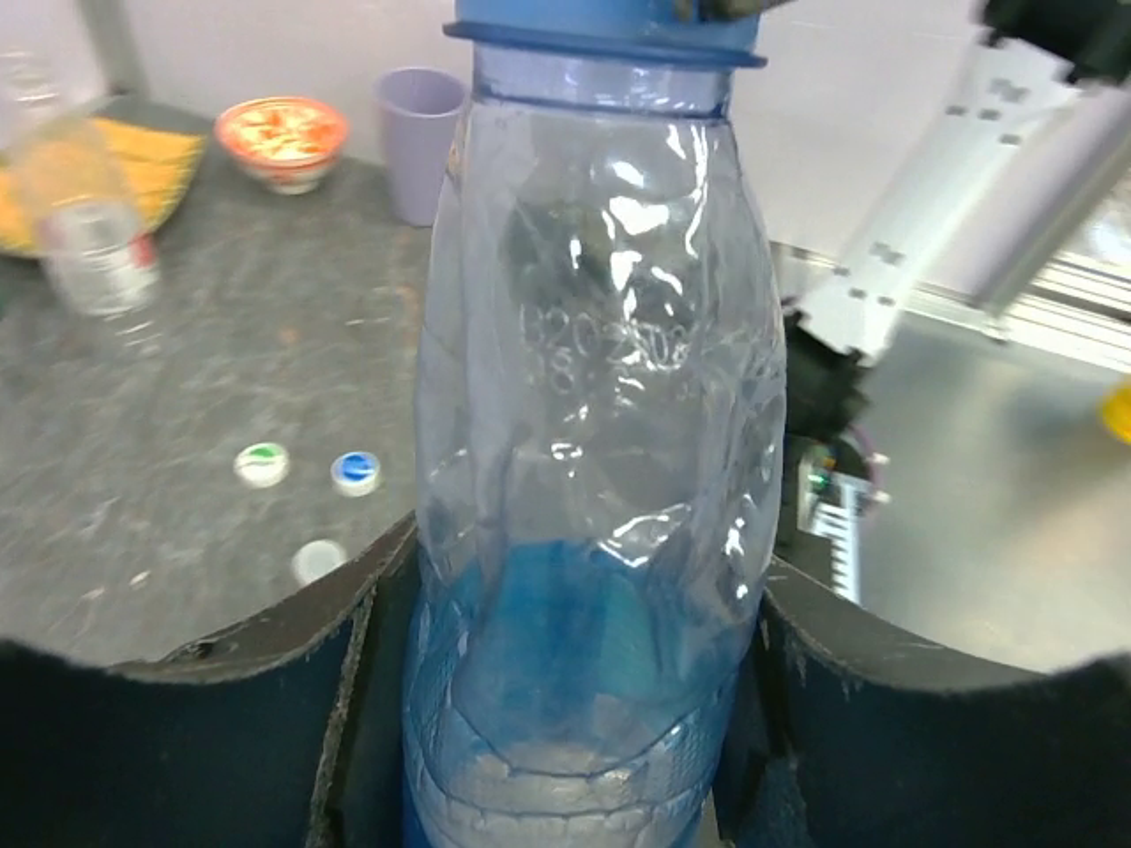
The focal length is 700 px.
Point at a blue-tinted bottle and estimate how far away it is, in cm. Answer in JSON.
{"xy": [592, 444], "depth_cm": 7.3}
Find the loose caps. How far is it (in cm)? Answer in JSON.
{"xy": [356, 470], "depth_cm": 50.5}
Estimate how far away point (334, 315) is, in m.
0.612
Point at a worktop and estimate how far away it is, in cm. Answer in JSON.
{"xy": [179, 391], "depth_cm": 53.7}
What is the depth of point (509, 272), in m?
0.071
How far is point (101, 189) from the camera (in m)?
0.466
